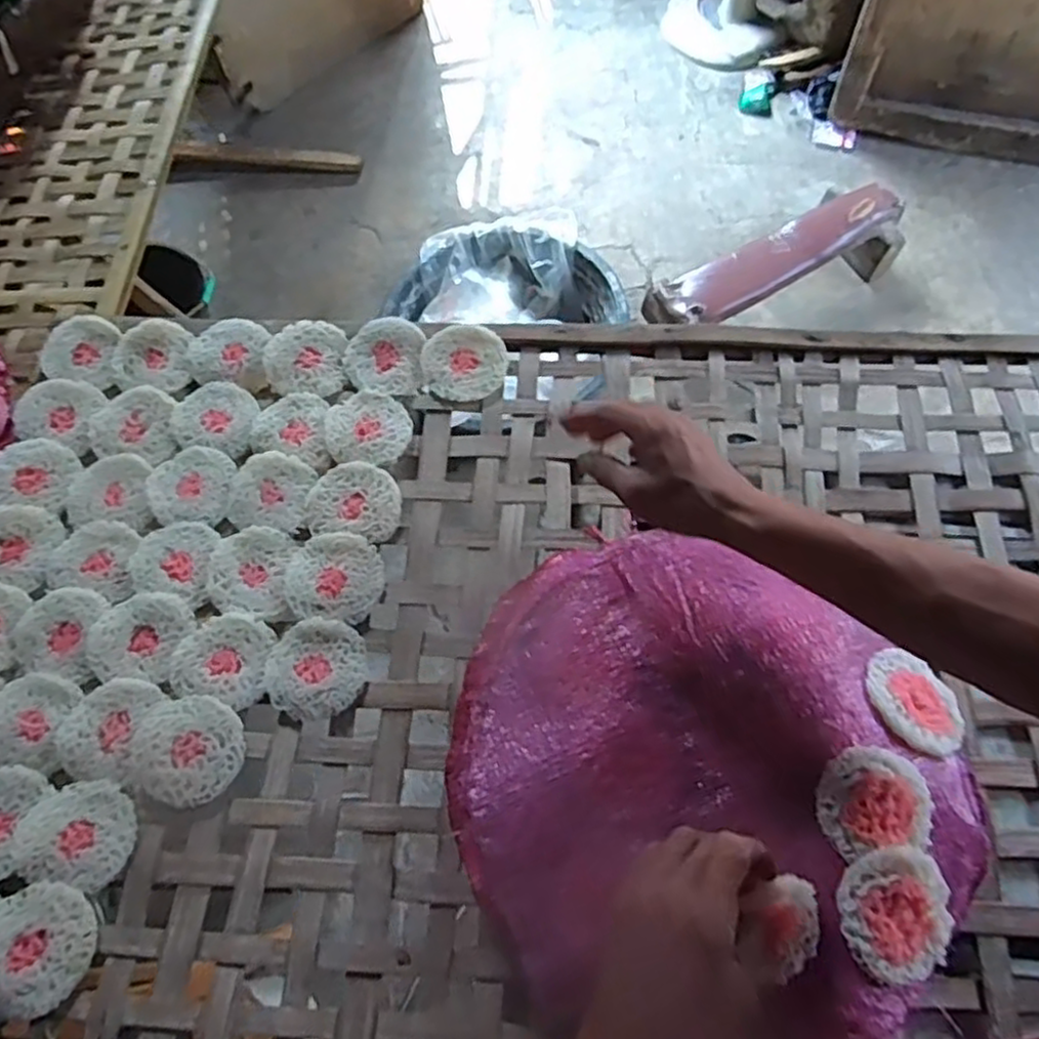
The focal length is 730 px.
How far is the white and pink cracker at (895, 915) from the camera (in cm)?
45.0
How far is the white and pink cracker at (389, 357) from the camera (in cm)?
67.3
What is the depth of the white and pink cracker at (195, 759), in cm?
54.1
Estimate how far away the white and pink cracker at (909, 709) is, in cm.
52.2
